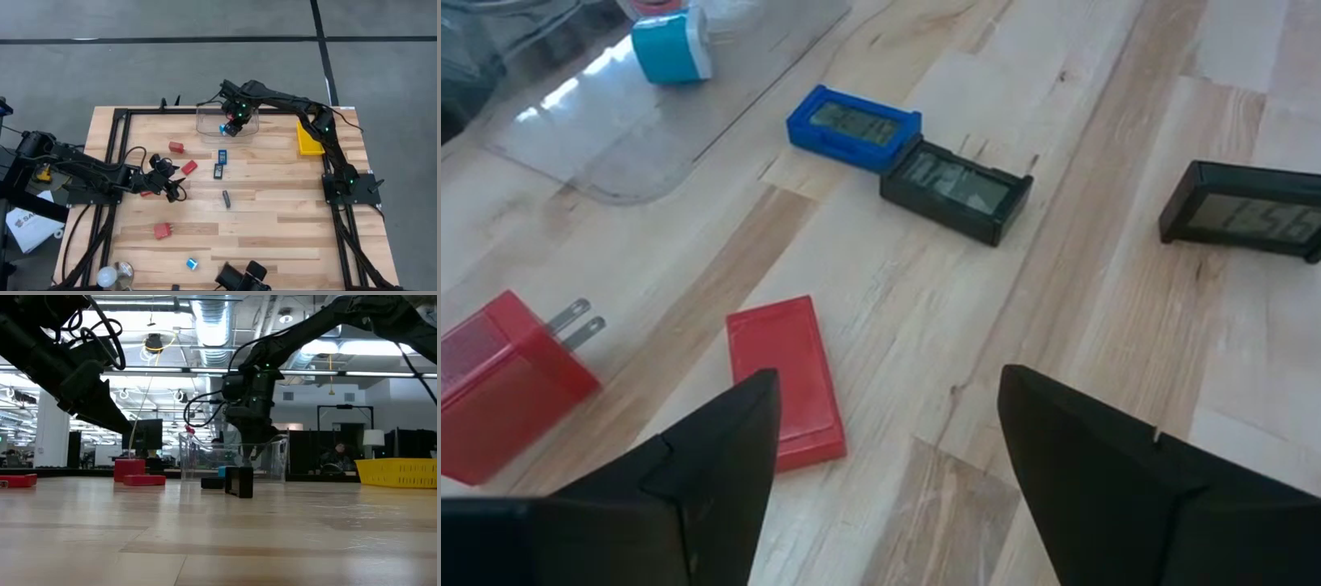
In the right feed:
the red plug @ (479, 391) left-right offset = Left 13 cm
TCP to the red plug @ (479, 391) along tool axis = 5 cm
